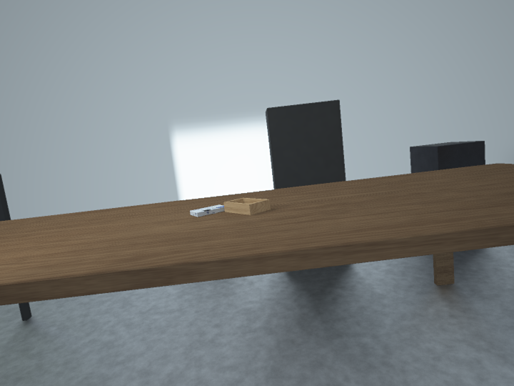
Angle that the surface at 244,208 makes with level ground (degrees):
89°
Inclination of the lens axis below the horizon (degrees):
7°
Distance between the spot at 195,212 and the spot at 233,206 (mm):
90 millimetres
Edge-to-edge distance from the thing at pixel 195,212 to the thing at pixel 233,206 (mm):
6 millimetres
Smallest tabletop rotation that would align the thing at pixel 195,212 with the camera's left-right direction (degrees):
33°
